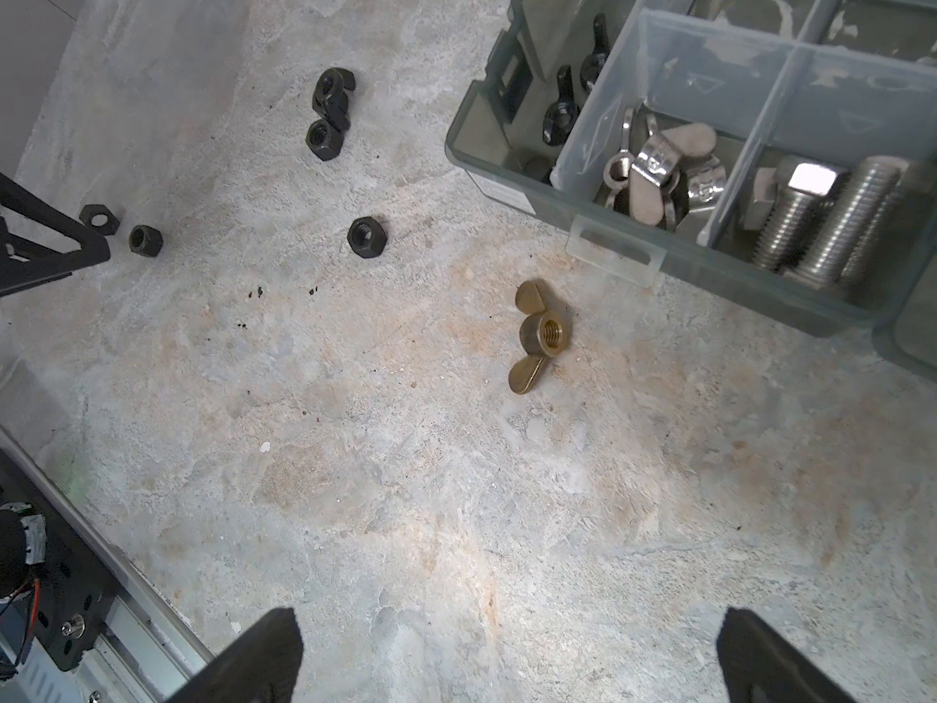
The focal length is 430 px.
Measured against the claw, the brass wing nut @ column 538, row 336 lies right.
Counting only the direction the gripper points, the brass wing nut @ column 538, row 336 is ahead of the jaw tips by 14.2 centimeters.
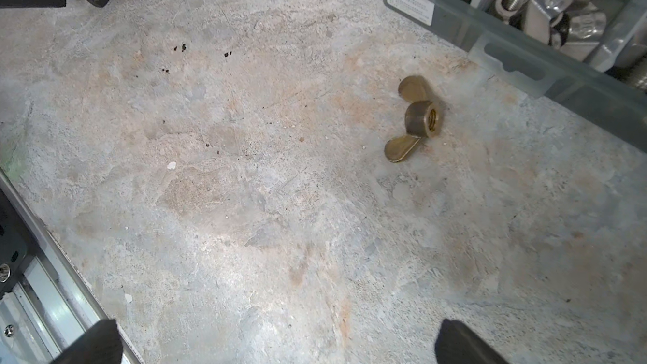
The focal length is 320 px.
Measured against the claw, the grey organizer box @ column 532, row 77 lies right.
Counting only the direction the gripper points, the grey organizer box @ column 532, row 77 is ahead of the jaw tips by 12.0 centimeters.
